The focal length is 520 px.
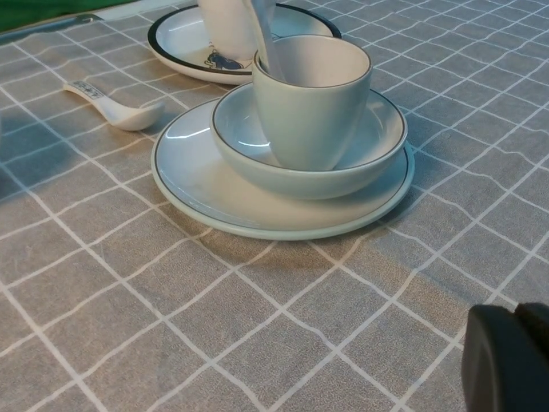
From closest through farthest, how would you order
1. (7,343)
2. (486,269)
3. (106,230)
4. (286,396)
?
(286,396)
(7,343)
(486,269)
(106,230)

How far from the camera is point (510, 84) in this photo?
49.7 cm

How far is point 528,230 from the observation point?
0.328 meters

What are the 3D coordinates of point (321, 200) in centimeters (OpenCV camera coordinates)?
(3.0, -0.3, 33.0)

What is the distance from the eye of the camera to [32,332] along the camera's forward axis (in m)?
0.269

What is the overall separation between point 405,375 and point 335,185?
110mm

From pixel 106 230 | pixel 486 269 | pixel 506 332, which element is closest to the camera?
pixel 506 332

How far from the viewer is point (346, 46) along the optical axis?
0.334 metres

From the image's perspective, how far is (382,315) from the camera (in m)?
0.275

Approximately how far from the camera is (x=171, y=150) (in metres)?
0.370

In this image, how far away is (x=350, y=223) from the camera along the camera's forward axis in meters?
0.305

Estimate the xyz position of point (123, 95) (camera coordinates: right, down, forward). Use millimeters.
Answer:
(-130, -95, 459)

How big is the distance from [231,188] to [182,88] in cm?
16.6

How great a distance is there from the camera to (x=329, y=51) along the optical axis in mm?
340

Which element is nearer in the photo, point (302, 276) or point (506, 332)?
point (506, 332)

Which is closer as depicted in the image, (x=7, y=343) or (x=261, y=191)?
(x=7, y=343)

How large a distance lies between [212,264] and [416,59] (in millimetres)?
353

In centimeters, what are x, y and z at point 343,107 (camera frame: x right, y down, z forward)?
(4.1, -5.8, 30.4)

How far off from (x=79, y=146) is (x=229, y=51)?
0.589 ft

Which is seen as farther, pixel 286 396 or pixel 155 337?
pixel 155 337

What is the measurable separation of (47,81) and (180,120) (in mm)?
167

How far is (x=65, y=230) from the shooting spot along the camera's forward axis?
329mm

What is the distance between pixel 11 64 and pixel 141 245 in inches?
11.63
